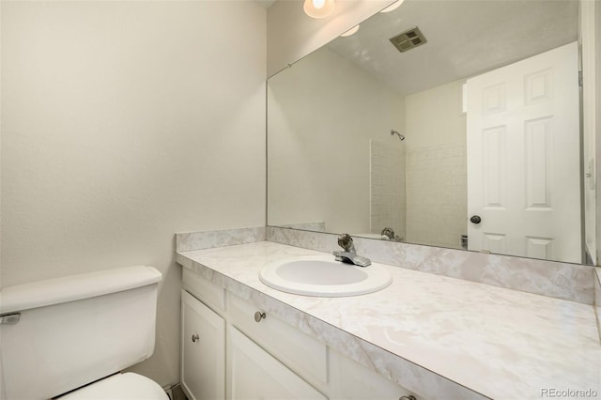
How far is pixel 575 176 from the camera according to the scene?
0.72 meters

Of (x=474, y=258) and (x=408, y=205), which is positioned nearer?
(x=474, y=258)

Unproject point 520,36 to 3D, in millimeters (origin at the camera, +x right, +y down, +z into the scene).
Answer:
(695, -517, 803)

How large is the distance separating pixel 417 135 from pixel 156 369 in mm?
1644

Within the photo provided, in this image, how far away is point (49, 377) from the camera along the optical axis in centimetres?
85

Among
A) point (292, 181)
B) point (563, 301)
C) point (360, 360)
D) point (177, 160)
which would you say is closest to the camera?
point (360, 360)

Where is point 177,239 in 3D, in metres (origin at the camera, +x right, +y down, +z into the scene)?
(-0.64, 0.21, 1.31)

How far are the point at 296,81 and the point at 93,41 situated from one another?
102cm

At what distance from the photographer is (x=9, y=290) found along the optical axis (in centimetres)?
88

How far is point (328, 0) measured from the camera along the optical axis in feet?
4.26

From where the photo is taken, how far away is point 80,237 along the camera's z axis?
1.07 metres

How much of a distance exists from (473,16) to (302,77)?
0.92 meters

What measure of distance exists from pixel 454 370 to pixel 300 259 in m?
0.80

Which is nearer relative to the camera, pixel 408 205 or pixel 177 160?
pixel 408 205

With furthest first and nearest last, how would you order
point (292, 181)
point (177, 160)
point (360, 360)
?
point (292, 181)
point (177, 160)
point (360, 360)

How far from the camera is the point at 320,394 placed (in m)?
0.62

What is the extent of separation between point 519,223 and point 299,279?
83 cm

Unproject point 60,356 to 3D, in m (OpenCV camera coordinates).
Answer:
(-0.82, 0.53, 0.87)

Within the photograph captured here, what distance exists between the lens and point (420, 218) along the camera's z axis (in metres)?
1.04

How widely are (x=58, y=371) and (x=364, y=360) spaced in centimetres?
105

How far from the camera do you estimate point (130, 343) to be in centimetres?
100

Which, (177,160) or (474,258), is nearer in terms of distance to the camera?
(474,258)

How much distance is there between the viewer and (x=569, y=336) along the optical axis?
1.69 ft
